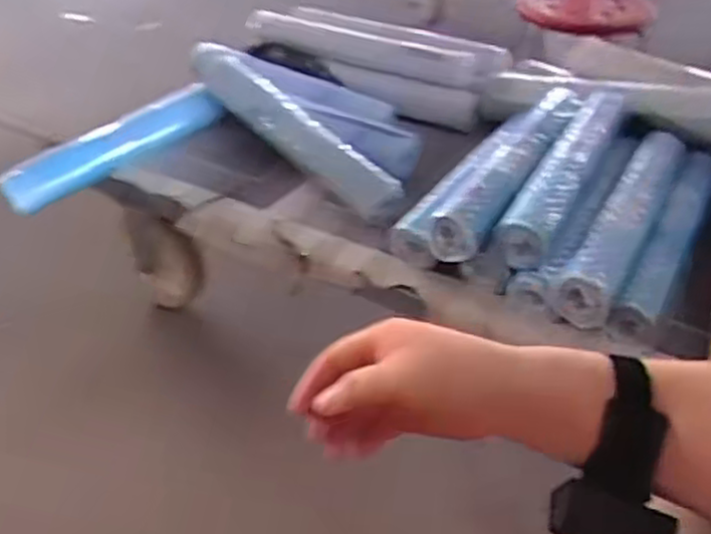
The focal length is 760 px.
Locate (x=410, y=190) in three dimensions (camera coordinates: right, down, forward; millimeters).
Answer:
(75, -106, 1042)

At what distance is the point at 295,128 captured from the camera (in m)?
1.12

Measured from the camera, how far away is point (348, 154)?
1066 mm

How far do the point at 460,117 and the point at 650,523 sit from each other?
0.82 meters

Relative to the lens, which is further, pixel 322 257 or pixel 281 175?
pixel 281 175

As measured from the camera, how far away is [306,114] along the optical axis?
113.9cm

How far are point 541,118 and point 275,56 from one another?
50.1 centimetres

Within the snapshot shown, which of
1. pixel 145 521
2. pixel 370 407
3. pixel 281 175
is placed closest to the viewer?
pixel 370 407

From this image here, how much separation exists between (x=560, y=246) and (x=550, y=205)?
5.0 cm

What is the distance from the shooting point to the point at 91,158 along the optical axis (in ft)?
3.75

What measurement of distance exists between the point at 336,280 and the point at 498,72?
0.44 meters

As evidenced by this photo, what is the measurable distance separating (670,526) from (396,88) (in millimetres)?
878

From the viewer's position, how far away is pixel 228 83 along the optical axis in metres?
1.18

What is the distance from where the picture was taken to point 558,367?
45.7 cm

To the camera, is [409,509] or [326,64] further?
[326,64]

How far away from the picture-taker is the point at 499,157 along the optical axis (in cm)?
98.0

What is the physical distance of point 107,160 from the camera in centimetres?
115.1

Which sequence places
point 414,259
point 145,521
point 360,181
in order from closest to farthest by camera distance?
point 145,521, point 414,259, point 360,181

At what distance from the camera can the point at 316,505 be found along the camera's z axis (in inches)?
34.45

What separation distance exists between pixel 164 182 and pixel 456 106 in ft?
1.53

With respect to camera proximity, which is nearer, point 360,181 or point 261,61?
point 360,181

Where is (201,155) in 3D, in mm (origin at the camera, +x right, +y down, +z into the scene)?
(-241, -175, 1186)

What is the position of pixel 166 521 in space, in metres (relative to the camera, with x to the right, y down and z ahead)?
(-0.212, 0.285, 0.847)
